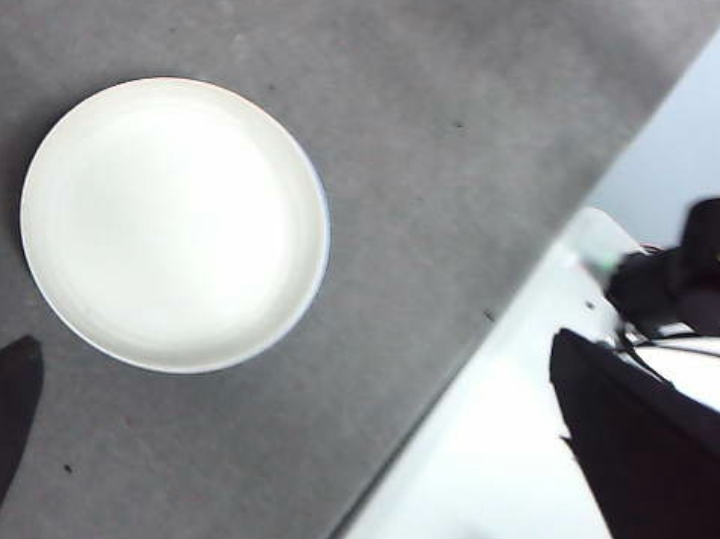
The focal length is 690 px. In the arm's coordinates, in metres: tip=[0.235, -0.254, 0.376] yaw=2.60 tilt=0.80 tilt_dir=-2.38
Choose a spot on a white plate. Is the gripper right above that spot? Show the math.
White plate: pixel (175, 212)
Going straight down, the gripper lands at: (156, 448)
Offset right in the picture ~ -0.001 m
Offset up in the picture ~ 0.153 m
Picture right, in the arm's axes = (cos(yaw), sin(yaw)) = (cos(2.60), sin(2.60)) = (-0.857, 0.516)
Picture up, in the arm's axes = (-sin(yaw), cos(yaw)) = (-0.516, -0.857)
Move = offset right * picture right + offset up * picture up = -0.001 * (-0.857, 0.516) + 0.153 * (-0.516, -0.857) = (-0.078, -0.132) m
Target = tip + move = (0.235, -0.254) + (-0.078, -0.132) = (0.157, -0.386) m
Length of the move = sqrt((-0.078)**2 + (-0.132)**2) = 0.153 m
Lined up (within 0.02 m)? 0.153 >= 0.02, so no
